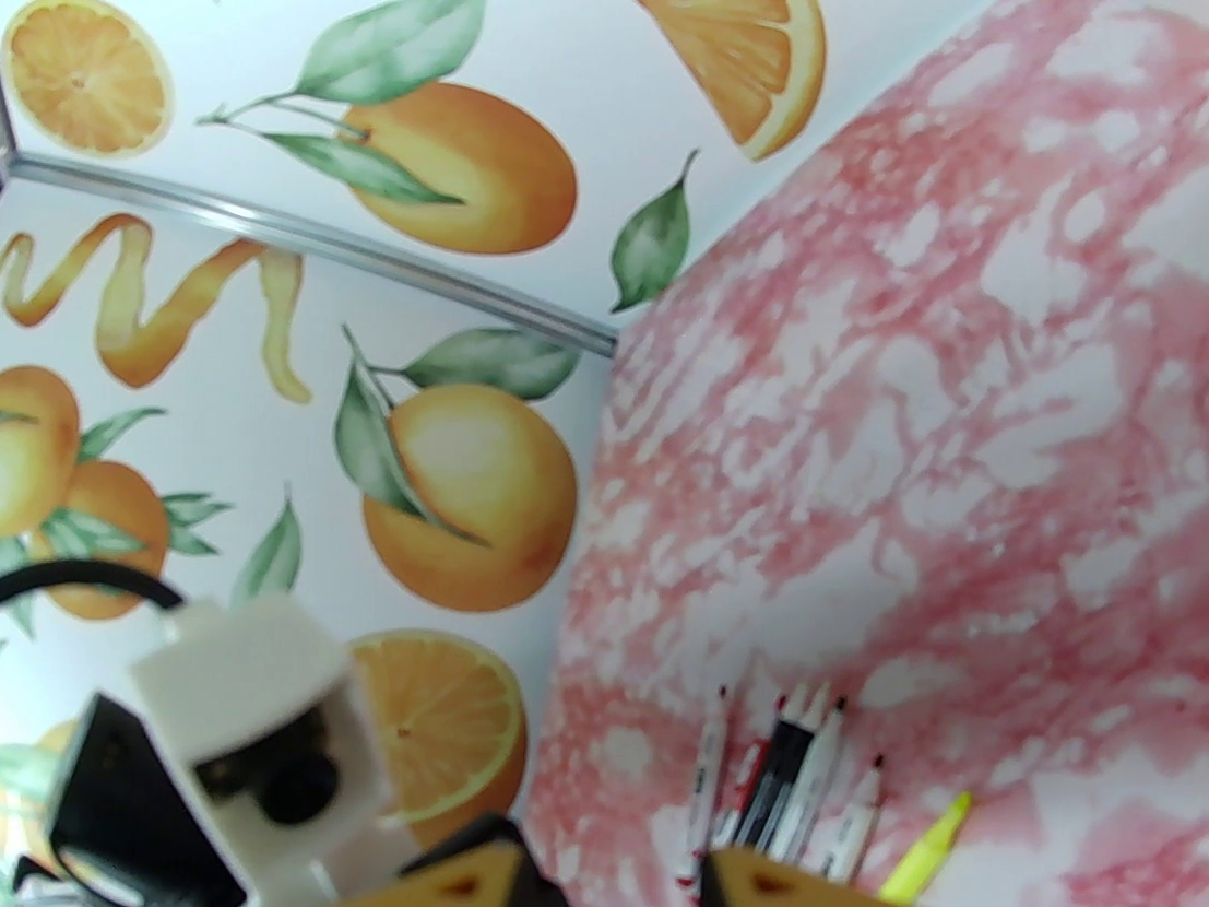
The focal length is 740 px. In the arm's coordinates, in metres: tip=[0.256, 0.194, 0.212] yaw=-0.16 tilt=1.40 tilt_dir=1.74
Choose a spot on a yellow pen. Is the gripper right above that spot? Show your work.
Yellow pen: at (928, 852)
Where the gripper would land: (1178, 863)
Error right in the picture ≈ -0.104 m
Error up in the picture ≈ 0.048 m
Picture right, in the arm's axes = (cos(yaw), sin(yaw)) = (cos(-0.16), sin(-0.16)) = (0.987, -0.159)
Picture up, in the arm's axes = (-sin(yaw), cos(yaw)) = (0.159, 0.987)
Move = error right × picture right + error up × picture up = -0.104 × (0.987, -0.159) + 0.048 × (0.159, 0.987) = (-0.095, 0.064) m
New position = tip + move = (0.256, 0.194) + (-0.095, 0.064) = (0.161, 0.258) m
Distance to move = √((-0.095)² + 0.064²) = 0.115 m
Lined up (within 0.02 m)? 0.115 ≥ 0.02, so no
